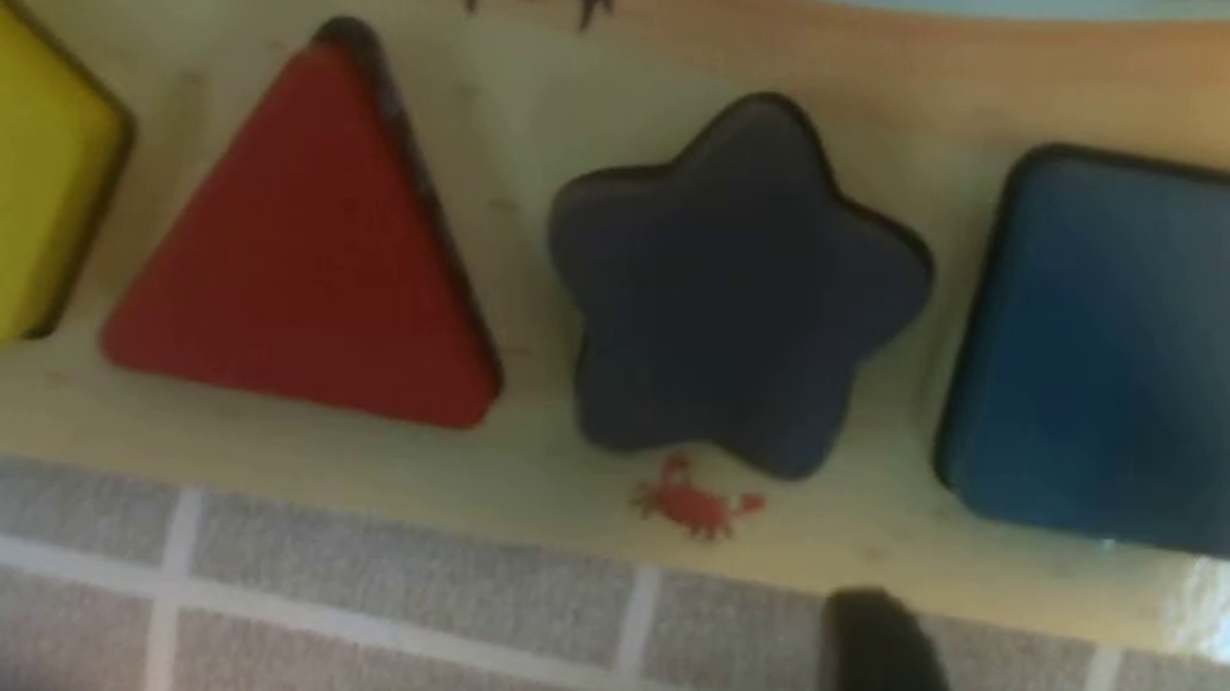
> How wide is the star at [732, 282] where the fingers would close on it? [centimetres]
Just about 3.2 centimetres.
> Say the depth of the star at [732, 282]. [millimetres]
Depth: 130 millimetres.
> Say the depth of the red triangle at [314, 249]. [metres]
The red triangle at [314, 249] sits about 0.131 metres away.
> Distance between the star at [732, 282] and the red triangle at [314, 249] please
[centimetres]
Somewhere around 3.8 centimetres.
